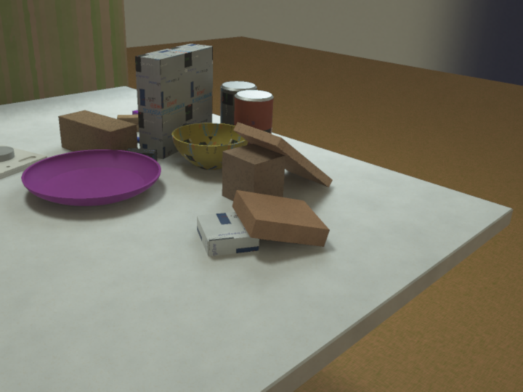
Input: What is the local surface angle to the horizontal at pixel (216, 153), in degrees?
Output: 70
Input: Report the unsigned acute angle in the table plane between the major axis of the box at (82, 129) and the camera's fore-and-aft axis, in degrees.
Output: 56
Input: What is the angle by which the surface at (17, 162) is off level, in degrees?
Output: 4
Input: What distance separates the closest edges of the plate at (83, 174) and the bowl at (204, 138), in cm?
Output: 4.7
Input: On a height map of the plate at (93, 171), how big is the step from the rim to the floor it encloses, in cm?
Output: 2.3
